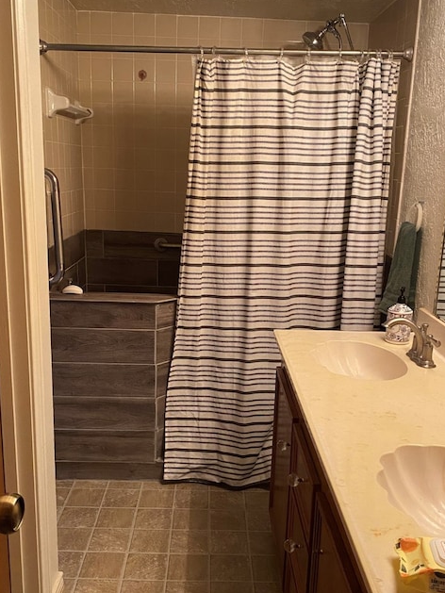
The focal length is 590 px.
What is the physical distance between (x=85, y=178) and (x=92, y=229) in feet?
1.04

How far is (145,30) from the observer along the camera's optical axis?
3.53 metres

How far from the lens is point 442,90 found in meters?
2.26

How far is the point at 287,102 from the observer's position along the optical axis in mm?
2611

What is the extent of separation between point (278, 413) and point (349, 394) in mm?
586

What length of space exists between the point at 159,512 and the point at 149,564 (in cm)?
36

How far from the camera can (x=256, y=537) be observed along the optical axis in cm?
246

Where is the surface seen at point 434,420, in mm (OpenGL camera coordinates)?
(545, -318, -1518)

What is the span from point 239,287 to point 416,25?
1366 millimetres

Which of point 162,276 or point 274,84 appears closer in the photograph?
point 274,84

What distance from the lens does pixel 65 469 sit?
2864mm

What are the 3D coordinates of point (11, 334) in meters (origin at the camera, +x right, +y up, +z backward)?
(-0.61, -0.11, -1.72)

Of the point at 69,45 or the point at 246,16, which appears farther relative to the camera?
the point at 246,16

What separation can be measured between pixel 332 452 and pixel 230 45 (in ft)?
9.45

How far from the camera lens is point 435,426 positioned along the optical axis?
58.1 inches

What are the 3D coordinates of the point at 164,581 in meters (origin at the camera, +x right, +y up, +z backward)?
(-0.22, -1.06, -2.18)

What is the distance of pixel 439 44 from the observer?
2319 millimetres

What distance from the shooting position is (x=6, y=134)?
1.61 metres

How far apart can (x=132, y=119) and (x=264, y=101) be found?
1.32m

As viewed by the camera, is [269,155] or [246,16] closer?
[269,155]

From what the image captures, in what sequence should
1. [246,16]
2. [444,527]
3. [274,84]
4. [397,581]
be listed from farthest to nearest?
1. [246,16]
2. [274,84]
3. [444,527]
4. [397,581]

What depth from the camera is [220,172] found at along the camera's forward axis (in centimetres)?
267

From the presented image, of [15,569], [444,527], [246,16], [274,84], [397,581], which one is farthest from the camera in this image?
[246,16]
